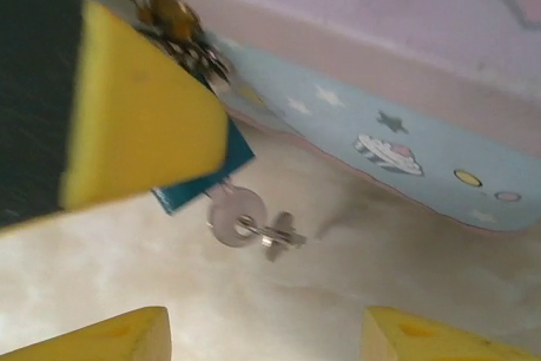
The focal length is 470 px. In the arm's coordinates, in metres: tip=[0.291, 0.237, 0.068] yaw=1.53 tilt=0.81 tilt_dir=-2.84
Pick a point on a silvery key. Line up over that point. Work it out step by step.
Silvery key: pixel (237, 217)
Where the gripper would land: (327, 317)
Offset right in the image ~ -0.010 m
Offset up in the image ~ 0.025 m
Image right, in the arm's axes = (cos(yaw), sin(yaw)) = (cos(1.53), sin(1.53)) = (0.041, 0.999)
Image up, in the arm's axes = (-sin(yaw), cos(yaw)) = (-0.999, 0.041)
Move = offset right * image right + offset up * image up = -0.010 * (0.041, 0.999) + 0.025 * (-0.999, 0.041) = (-0.025, -0.009) m
Goal = tip + move = (0.291, 0.237) + (-0.025, -0.009) = (0.266, 0.228) m
Length of the move = sqrt((-0.025)**2 + (-0.009)**2) = 0.027 m
Lined up already (within 0.02 m)? 0.027 >= 0.02, so no
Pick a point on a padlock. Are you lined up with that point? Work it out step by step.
Padlock: pixel (202, 183)
Where the gripper would land: (327, 317)
Offset right in the image ~ -0.014 m
Offset up in the image ~ 0.030 m
Image right, in the arm's axes = (cos(yaw), sin(yaw)) = (cos(1.53), sin(1.53)) = (0.041, 0.999)
Image up, in the arm's axes = (-sin(yaw), cos(yaw)) = (-0.999, 0.041)
Move = offset right * image right + offset up * image up = -0.014 * (0.041, 0.999) + 0.030 * (-0.999, 0.041) = (-0.031, -0.013) m
Goal = tip + move = (0.291, 0.237) + (-0.031, -0.013) = (0.260, 0.224) m
Length of the move = sqrt((-0.031)**2 + (-0.013)**2) = 0.034 m
Lined up (within 0.02 m)? 0.034 >= 0.02, so no
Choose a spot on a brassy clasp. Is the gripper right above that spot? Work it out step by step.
Brassy clasp: pixel (166, 18)
Where the gripper would land: (327, 317)
Offset right in the image ~ -0.012 m
Offset up in the image ~ 0.060 m
Image right, in the arm's axes = (cos(yaw), sin(yaw)) = (cos(1.53), sin(1.53)) = (0.041, 0.999)
Image up, in the arm's axes = (-sin(yaw), cos(yaw)) = (-0.999, 0.041)
Move = offset right * image right + offset up * image up = -0.012 * (0.041, 0.999) + 0.060 * (-0.999, 0.041) = (-0.060, -0.010) m
Goal = tip + move = (0.291, 0.237) + (-0.060, -0.010) = (0.231, 0.227) m
Length of the move = sqrt((-0.060)**2 + (-0.010)**2) = 0.061 m
Lined up (within 0.02 m)? 0.061 >= 0.02, so no
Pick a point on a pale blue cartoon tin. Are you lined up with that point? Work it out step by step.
Pale blue cartoon tin: pixel (440, 21)
Where the gripper would land: (327, 317)
Offset right in the image ~ 0.037 m
Offset up in the image ~ 0.041 m
Image right, in the arm's axes = (cos(yaw), sin(yaw)) = (cos(1.53), sin(1.53)) = (0.041, 0.999)
Image up, in the arm's axes = (-sin(yaw), cos(yaw)) = (-0.999, 0.041)
Move = offset right * image right + offset up * image up = 0.037 * (0.041, 0.999) + 0.041 * (-0.999, 0.041) = (-0.039, 0.039) m
Goal = tip + move = (0.291, 0.237) + (-0.039, 0.039) = (0.252, 0.276) m
Length of the move = sqrt((-0.039)**2 + 0.039**2) = 0.055 m
Lined up (within 0.02 m)? 0.055 >= 0.02, so no
